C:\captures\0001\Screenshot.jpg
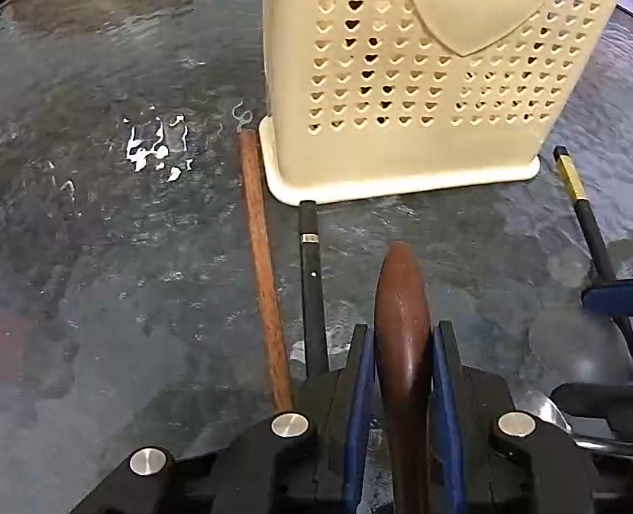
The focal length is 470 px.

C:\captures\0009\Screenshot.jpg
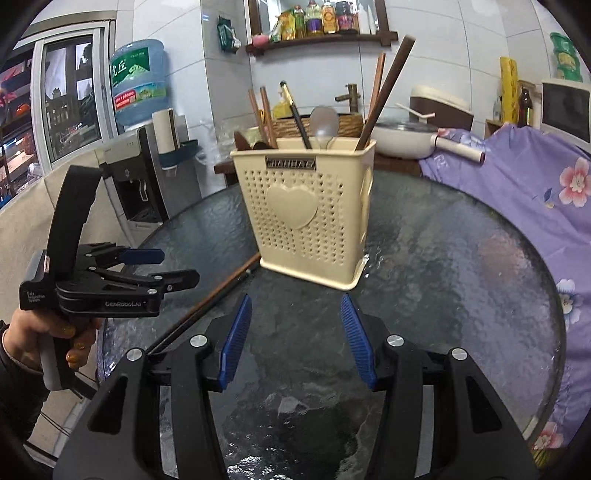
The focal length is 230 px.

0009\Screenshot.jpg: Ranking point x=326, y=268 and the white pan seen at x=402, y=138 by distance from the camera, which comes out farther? white pan seen at x=402, y=138
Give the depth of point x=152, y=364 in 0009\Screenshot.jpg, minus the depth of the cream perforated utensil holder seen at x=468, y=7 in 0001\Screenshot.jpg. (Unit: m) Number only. -0.066
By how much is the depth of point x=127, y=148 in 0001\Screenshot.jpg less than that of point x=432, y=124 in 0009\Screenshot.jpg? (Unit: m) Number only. 0.437
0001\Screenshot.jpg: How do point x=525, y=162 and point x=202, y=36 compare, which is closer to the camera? point x=525, y=162
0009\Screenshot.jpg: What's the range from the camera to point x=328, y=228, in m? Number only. 0.221
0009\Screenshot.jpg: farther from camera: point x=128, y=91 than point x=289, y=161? Yes.
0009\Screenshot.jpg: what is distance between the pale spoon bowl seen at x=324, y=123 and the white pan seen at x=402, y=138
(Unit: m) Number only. 0.552
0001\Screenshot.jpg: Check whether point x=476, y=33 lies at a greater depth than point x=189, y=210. No.
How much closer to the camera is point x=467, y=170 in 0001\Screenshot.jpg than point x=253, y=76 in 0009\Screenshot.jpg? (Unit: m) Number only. 0.819
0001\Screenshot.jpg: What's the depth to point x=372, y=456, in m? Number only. 0.137
